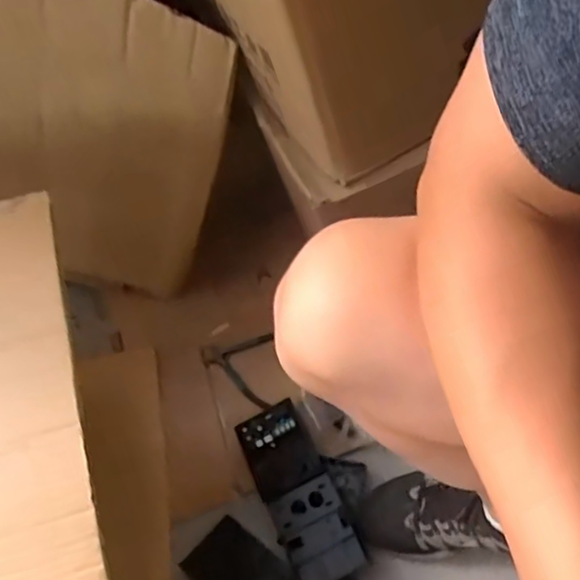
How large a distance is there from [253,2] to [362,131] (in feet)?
0.45

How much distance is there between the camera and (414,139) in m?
0.61

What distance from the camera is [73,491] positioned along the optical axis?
49.1 centimetres

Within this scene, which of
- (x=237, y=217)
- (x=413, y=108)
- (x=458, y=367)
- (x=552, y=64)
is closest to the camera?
(x=552, y=64)

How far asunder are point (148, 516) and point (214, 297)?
0.34m

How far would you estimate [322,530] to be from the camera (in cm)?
68.8

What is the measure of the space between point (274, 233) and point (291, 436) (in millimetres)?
325

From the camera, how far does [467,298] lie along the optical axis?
0.898 ft

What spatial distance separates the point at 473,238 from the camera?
27.1 centimetres

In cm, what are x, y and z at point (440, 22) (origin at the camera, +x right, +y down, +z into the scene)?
(13.0, -21.8, 53.4)

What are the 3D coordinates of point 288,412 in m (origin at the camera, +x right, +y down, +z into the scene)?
(0.001, 0.169, 0.806)

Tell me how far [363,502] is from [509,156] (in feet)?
1.82

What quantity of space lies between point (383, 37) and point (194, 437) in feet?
1.82

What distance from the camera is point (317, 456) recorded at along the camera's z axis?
77.7cm

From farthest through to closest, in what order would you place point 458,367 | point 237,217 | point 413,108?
point 237,217
point 413,108
point 458,367

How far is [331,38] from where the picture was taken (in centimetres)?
52.8

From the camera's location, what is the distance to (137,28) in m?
0.65

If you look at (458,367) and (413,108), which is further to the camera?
(413,108)

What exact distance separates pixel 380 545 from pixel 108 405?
441 millimetres

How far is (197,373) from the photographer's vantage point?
3.018 feet

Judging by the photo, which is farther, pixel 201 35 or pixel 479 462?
pixel 201 35

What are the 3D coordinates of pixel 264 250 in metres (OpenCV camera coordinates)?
(-0.030, -0.052, 0.967)

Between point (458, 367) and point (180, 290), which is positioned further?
point (180, 290)
